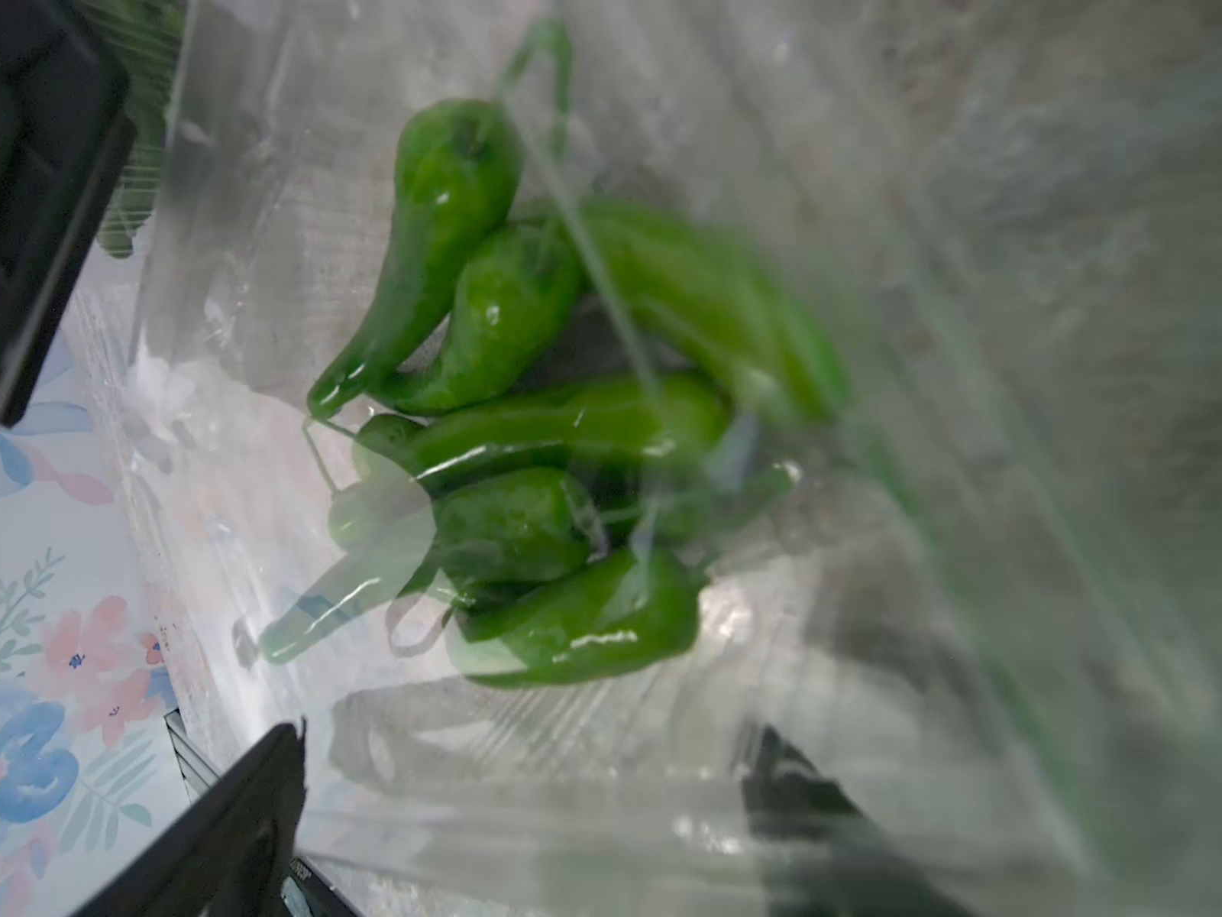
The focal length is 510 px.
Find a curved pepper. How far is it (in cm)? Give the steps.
Location: (520, 284)
Edge pixels: (455, 301), (533, 360)
Span in the image = √((533 - 455)² + (360 - 301)²) = 98 px
True span ≈ 1.9 cm
Depth = focal length · true span / span in the image = 510 · 1.9 / 98 = 9.9 cm
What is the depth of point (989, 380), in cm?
8.4
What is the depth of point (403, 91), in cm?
14.6
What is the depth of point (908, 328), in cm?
8.9
